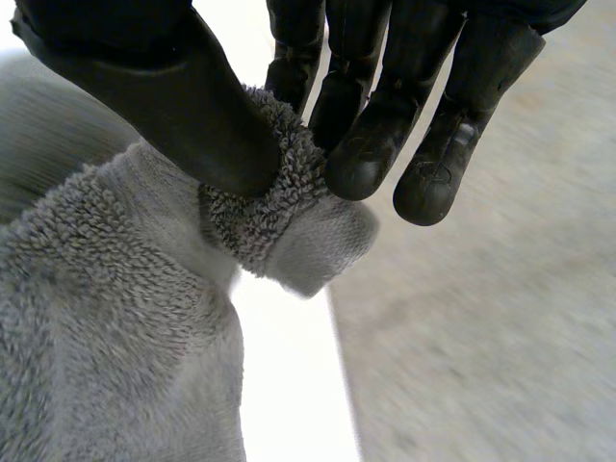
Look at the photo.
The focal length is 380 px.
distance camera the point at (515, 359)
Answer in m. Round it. 0.52
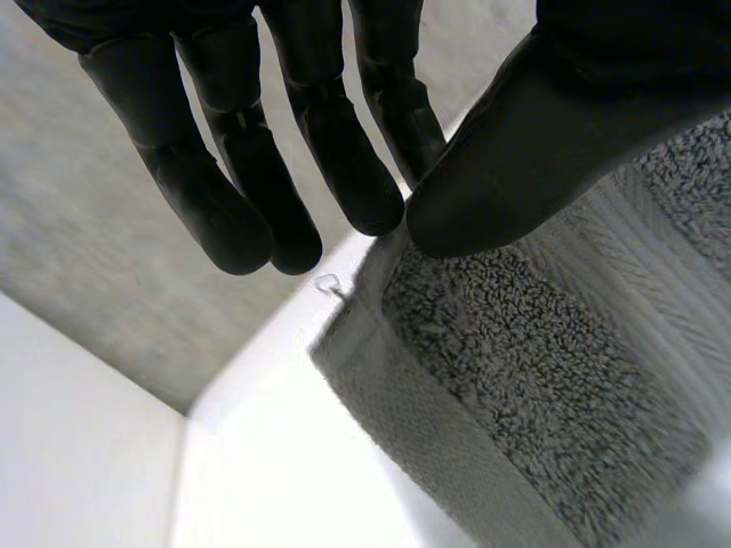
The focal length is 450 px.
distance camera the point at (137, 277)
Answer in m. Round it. 0.61
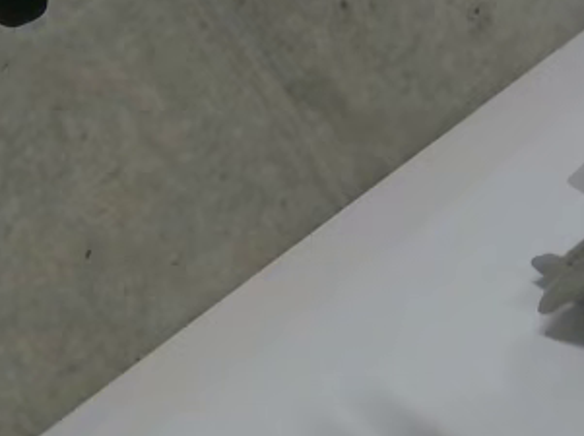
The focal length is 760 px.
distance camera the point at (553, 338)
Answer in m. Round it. 0.31
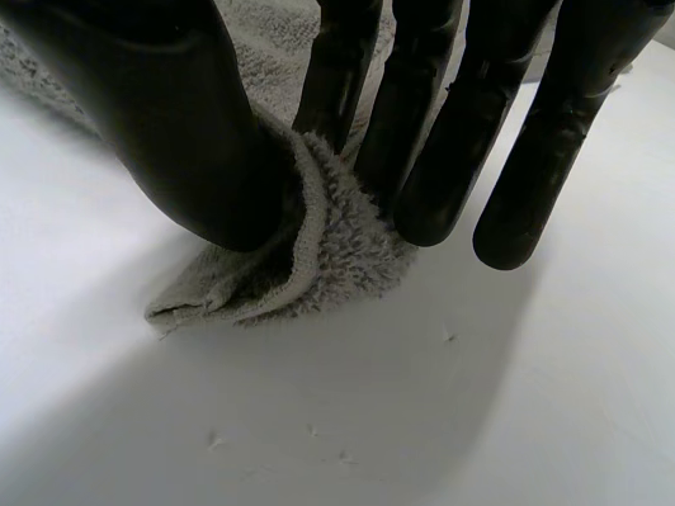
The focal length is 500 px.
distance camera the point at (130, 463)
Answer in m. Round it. 0.09
